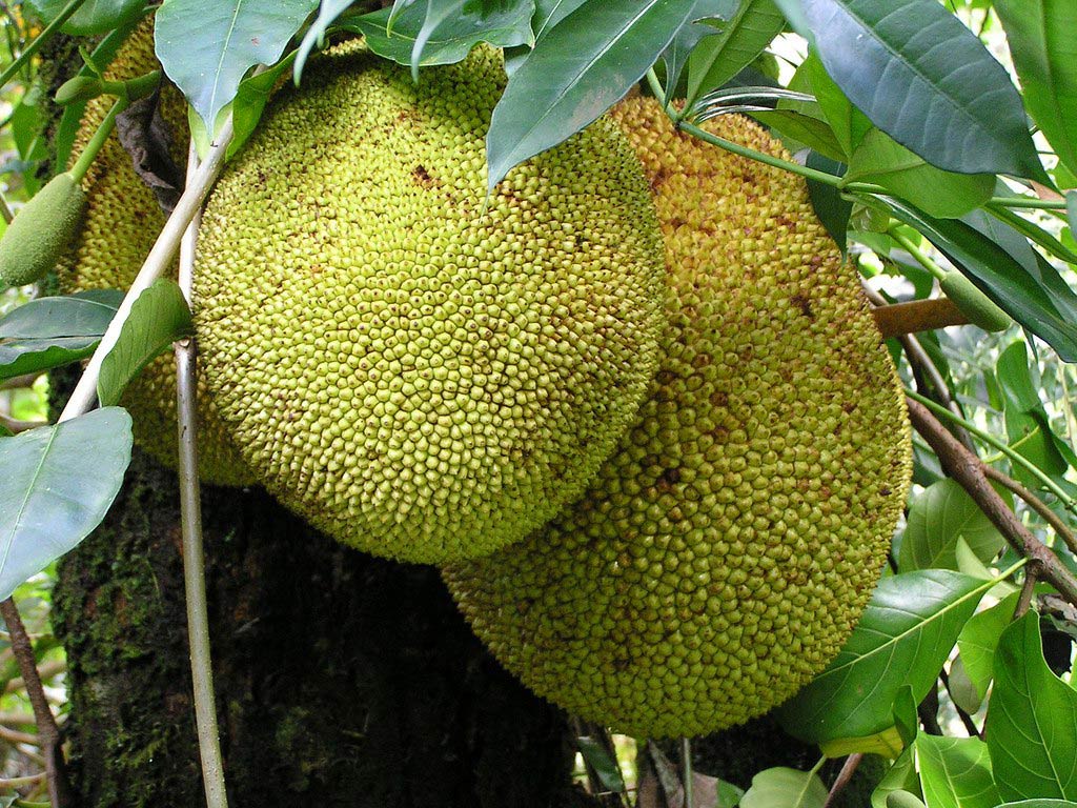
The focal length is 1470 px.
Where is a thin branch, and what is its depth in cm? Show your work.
Location: (151, 269)
Endpoints: (65, 420), (229, 117)
Size in the image = √((229 − 65)² + (420 − 117)²) = 345 px
Actual size ≈ 20.5 cm
Depth = focal length × actual size / size in the image = 1470 × 20.5 / 345 = 87.3 cm
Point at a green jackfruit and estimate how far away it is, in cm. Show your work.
Location: (715, 469)
Endpoints: (642, 732), (797, 181)
Size in the image = √((797 − 642)² + (732 − 181)²) = 572 px
Actual size ≈ 35.6 cm
Depth = focal length × actual size / size in the image = 1470 × 35.6 / 572 = 91.5 cm
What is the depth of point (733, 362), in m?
0.911
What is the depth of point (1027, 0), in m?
0.716
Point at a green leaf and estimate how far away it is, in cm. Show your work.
Location: (887, 657)
Endpoints: (800, 738), (971, 577)
Size in the image = √((971 − 800)² + (738 − 577)²) = 235 px
Actual size ≈ 15.5 cm
Depth = focal length × actual size / size in the image = 1470 × 15.5 / 235 = 97.0 cm
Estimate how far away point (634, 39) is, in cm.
73.2
